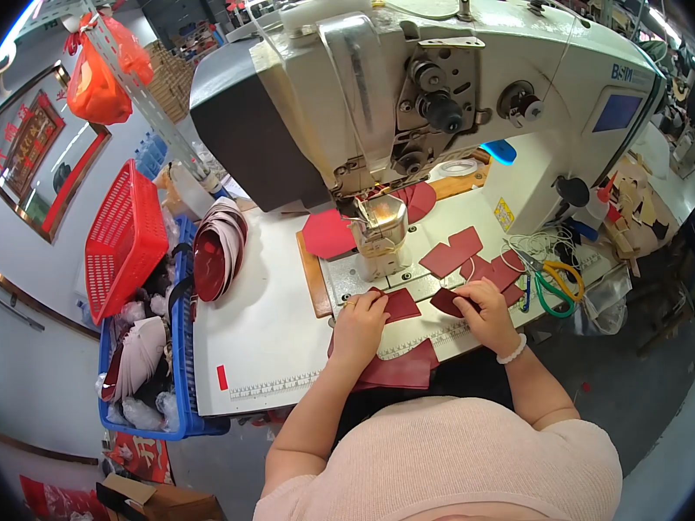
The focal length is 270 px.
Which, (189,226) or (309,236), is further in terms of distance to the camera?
(189,226)

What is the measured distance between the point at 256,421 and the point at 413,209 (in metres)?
1.021

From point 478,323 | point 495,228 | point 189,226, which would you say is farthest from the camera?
point 189,226

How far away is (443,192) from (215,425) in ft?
2.391

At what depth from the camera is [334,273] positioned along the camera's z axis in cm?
49.8

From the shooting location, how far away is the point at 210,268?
0.598 meters

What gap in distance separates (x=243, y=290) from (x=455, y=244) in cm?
45.0

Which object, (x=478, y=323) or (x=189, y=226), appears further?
(x=189, y=226)

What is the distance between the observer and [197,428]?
1.326 feet

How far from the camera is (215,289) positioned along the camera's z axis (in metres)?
0.534

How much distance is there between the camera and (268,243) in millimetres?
602

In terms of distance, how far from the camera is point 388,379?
1.240ft

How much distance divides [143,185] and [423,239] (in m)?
0.698

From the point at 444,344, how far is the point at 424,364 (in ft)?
0.156

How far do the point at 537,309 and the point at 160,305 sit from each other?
815 mm

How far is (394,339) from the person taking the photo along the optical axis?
0.431 metres

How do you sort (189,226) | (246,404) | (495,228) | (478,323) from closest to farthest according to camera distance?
(478,323) → (246,404) → (495,228) → (189,226)

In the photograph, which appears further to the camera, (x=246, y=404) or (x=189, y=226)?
(x=189, y=226)

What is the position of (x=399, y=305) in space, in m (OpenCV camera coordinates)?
(0.090, 0.078, 0.451)

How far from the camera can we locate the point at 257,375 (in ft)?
1.479

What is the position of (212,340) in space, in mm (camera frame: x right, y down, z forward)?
(-293, 173, 508)

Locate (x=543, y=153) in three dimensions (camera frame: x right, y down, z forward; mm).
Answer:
(256, -141, 258)

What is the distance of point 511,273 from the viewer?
1.372 feet
